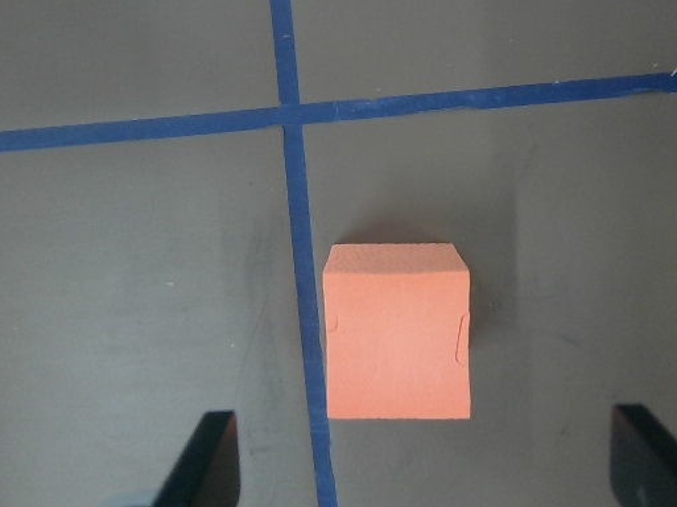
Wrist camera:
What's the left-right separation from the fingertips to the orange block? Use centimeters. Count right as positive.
-0.4
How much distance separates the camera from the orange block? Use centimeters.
24.7
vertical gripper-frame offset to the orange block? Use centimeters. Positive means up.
1.0
